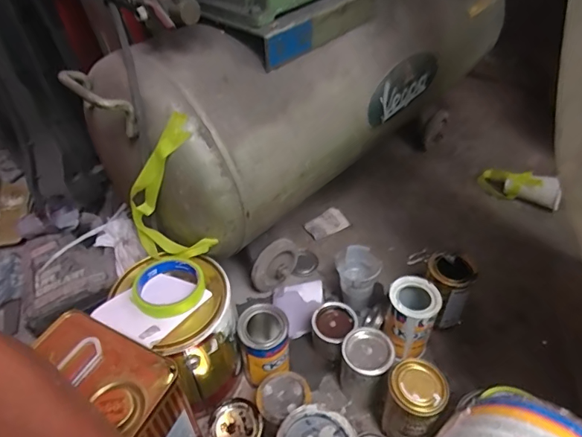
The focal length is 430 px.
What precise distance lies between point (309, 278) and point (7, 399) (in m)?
0.63

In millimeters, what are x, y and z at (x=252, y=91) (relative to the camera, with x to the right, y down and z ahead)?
(-51, -167, 559)

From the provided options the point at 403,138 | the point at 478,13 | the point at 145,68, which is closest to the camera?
the point at 145,68

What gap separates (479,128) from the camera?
1.26m

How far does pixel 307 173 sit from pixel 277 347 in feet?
0.85

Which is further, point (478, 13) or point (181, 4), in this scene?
point (478, 13)

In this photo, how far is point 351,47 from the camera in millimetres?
659

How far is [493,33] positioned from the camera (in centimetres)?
99.6

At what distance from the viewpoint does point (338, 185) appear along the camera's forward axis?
1.03 metres

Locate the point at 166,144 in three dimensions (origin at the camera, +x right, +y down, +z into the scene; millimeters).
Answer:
(-152, -89, 511)

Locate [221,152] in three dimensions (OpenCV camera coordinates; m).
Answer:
(-0.086, -0.082, 0.522)

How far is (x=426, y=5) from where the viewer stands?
79.7cm

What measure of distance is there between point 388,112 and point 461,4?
315 millimetres

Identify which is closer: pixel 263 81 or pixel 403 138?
pixel 263 81

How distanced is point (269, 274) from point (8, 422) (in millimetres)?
564

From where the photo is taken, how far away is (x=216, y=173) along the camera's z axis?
527 mm

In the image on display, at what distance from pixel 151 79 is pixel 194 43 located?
4.06 inches

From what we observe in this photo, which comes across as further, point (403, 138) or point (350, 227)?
point (403, 138)

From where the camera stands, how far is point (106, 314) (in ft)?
1.79

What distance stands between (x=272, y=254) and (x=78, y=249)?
0.40 meters

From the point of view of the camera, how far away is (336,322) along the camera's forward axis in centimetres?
71.7

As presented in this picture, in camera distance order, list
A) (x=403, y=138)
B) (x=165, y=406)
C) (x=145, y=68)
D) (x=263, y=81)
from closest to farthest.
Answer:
(x=165, y=406)
(x=145, y=68)
(x=263, y=81)
(x=403, y=138)

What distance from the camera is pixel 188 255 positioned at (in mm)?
596
